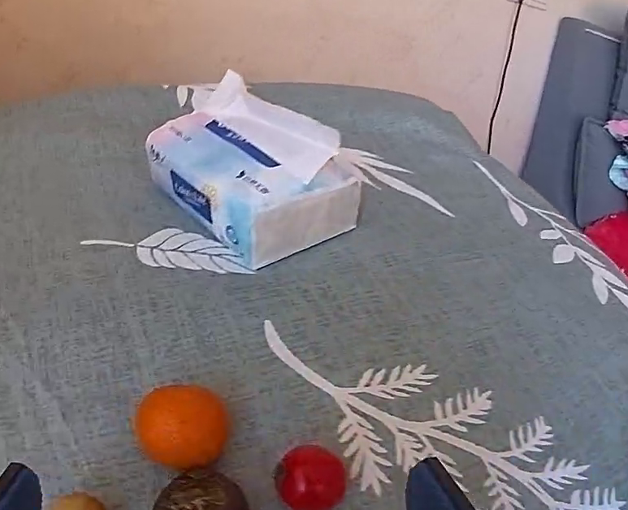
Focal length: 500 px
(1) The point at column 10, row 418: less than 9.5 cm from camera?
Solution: No
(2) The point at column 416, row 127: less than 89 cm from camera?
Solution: Yes
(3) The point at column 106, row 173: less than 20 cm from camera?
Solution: No
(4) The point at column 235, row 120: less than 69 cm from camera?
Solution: Yes
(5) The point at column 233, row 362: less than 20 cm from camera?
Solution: No
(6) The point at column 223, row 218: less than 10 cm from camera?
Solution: No
